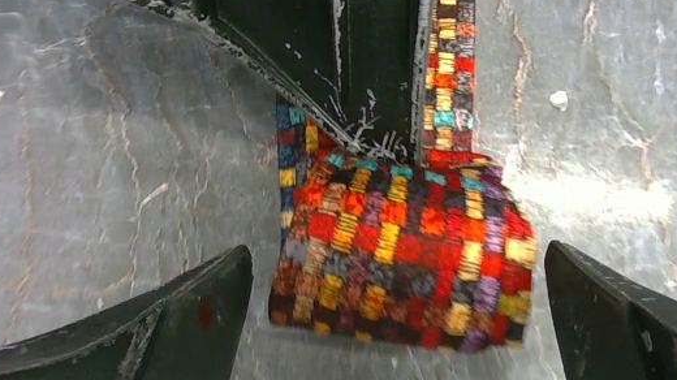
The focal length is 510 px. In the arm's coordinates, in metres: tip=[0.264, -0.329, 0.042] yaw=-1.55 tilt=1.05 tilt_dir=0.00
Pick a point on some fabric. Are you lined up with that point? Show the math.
Fabric: pixel (404, 254)
Spot straight below the gripper: (399, 258)
Gap right in the image ≈ 0.001 m
Gap up in the image ≈ 0.000 m
Image right, in the arm's axes = (cos(yaw), sin(yaw)) = (cos(-1.55), sin(-1.55)) = (0.021, -1.000)
Image up, in the arm's axes = (-sin(yaw), cos(yaw)) = (1.000, 0.021)
Move = gap right × image right + gap up × image up = 0.001 × (0.021, -1.000) + 0.000 × (1.000, 0.021) = (0.000, -0.001) m
New position = tip + move = (0.264, -0.329) + (0.000, -0.001) = (0.264, -0.330) m
Distance to move = √(0.000² + (-0.001)²) = 0.001 m
Lined up (within 0.02 m)? 0.001 < 0.02, so yes
